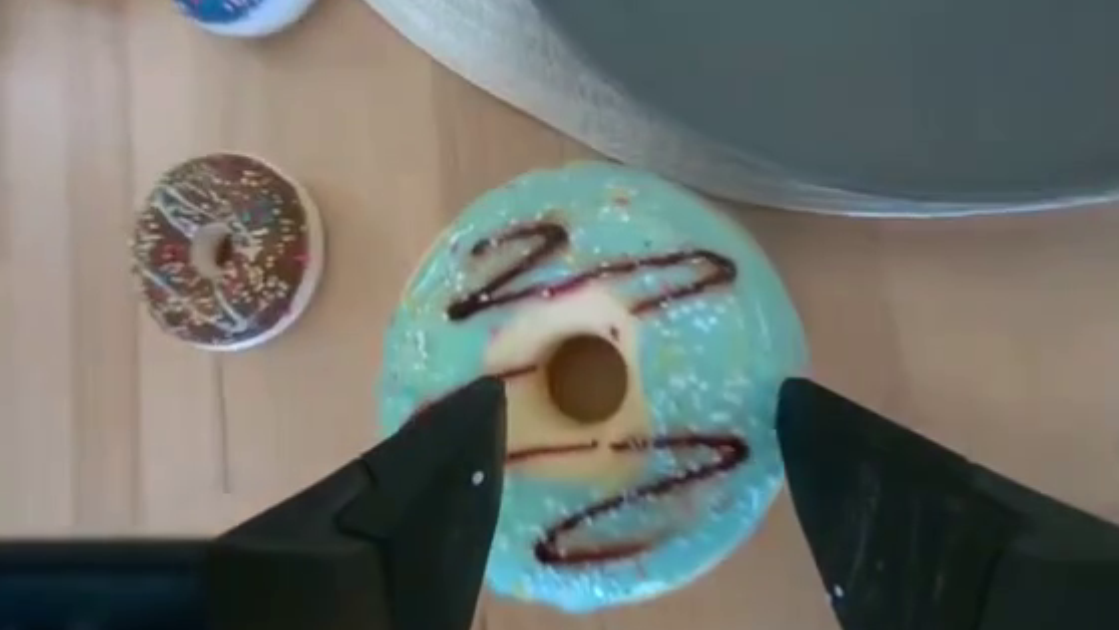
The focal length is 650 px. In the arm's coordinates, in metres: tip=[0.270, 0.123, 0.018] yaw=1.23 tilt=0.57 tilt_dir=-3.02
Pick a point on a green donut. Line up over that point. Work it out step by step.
Green donut: at (590, 374)
Where the gripper would land: (651, 417)
Gap right in the image: about -0.012 m
Gap up in the image: about 0.007 m
Image right, in the arm's axes = (cos(yaw), sin(yaw)) = (cos(1.23), sin(1.23)) = (0.334, 0.942)
Image up, in the arm's axes = (-sin(yaw), cos(yaw)) = (-0.942, 0.334)
Move = gap right * image right + gap up * image up = -0.012 * (0.334, 0.942) + 0.007 * (-0.942, 0.334) = (-0.011, -0.009) m
New position = tip + move = (0.270, 0.123) + (-0.011, -0.009) = (0.259, 0.114) m
Length of the move = sqrt((-0.011)^2 + (-0.009)^2) = 0.014 m
Already lined up (within 0.02 m)? 0.014 < 0.02, so yes
